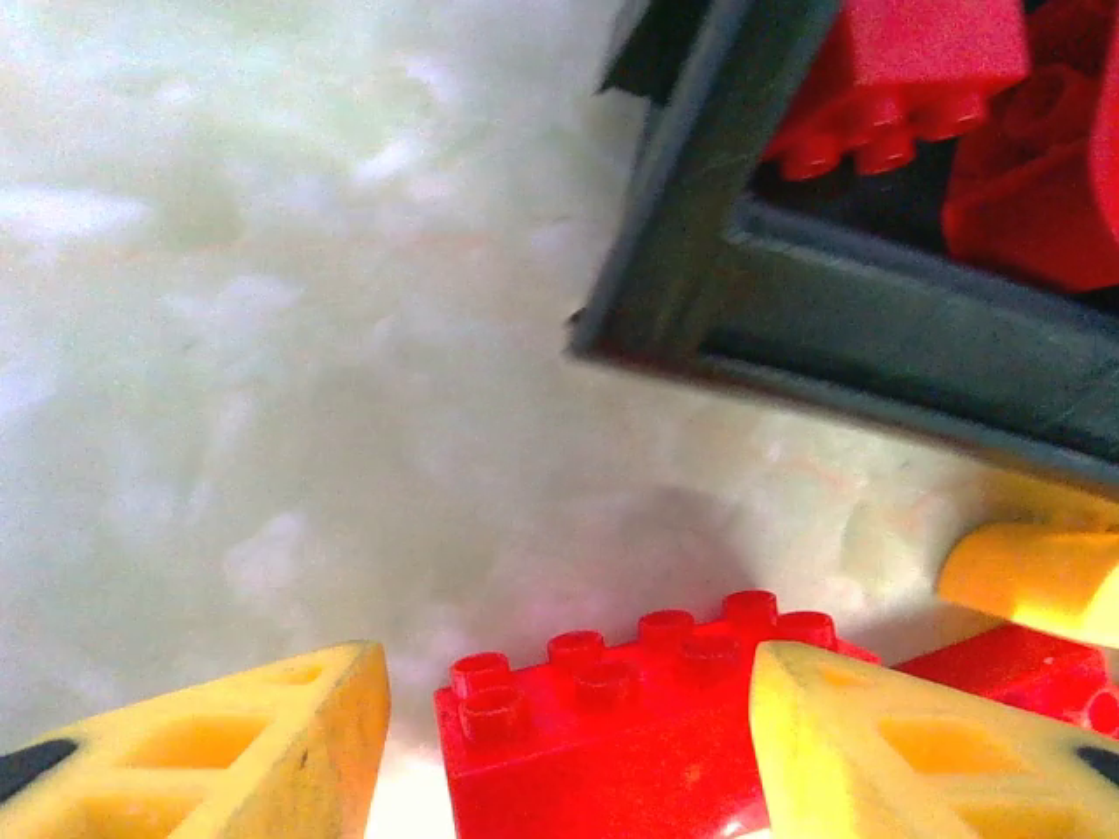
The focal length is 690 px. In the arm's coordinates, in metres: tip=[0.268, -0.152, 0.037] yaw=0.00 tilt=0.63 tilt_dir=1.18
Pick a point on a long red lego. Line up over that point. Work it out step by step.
Long red lego: pixel (600, 741)
Where the gripper would land: (530, 599)
Error right in the picture ≈ 0.004 m
Error up in the picture ≈ -0.014 m
Picture right, in the arm's axes = (cos(yaw), sin(yaw)) = (cos(0.00), sin(0.00)) = (1.000, 0.000)
Picture up, in the arm's axes = (-sin(yaw), cos(yaw)) = (0.000, 1.000)
Move = error right * picture right + error up * picture up = 0.004 * (1.000, 0.000) + (-0.014) * (0.000, 1.000) = (0.004, -0.014) m
Target = tip + move = (0.268, -0.152) + (0.004, -0.014) = (0.272, -0.166) m
Distance to move = sqrt(0.004^2 + (-0.014)^2) = 0.015 m
Lined up already (within 0.02 m)? 0.015 < 0.02, so yes
